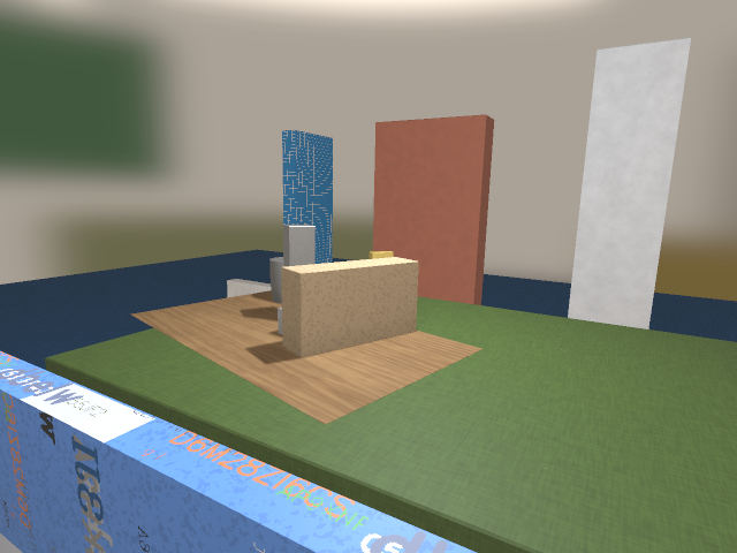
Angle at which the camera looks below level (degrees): 11 degrees
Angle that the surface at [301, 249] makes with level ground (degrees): 90 degrees
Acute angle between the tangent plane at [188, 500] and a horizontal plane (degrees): 90 degrees
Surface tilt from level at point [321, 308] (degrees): 90 degrees
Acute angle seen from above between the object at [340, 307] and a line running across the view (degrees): 37 degrees
